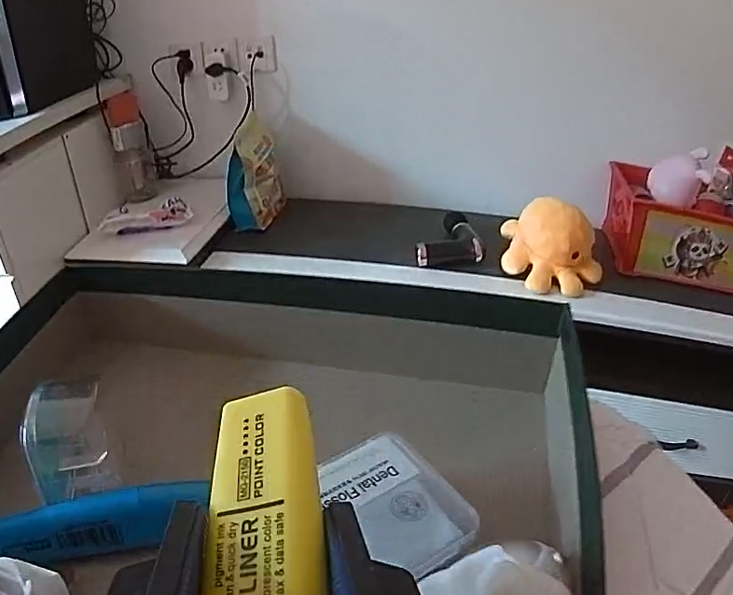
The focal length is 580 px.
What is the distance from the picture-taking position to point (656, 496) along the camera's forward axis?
0.776ft

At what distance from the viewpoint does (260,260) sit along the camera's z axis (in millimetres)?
1089

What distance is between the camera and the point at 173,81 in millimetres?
1227

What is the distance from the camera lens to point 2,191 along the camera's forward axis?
883 millimetres

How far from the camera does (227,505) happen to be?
0.107 metres

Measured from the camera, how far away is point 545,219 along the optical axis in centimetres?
98.6

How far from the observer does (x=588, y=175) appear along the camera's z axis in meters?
1.194

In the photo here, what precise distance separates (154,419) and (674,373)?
100.4 centimetres

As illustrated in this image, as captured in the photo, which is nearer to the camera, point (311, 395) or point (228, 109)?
point (311, 395)

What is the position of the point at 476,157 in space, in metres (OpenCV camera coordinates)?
(0.246, -0.309, 1.227)

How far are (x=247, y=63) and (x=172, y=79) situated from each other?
0.606 ft

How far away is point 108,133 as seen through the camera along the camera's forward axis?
118.6cm

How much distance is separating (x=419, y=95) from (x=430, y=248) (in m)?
0.366

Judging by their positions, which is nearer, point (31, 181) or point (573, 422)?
point (573, 422)

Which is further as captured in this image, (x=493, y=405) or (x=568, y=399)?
(x=493, y=405)

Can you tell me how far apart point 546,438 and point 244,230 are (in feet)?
3.328

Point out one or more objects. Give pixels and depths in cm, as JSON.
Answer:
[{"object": "yellow highlighter", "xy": [266, 579], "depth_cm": 9.2}]

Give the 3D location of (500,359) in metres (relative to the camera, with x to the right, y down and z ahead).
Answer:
(0.069, 0.030, 0.290)
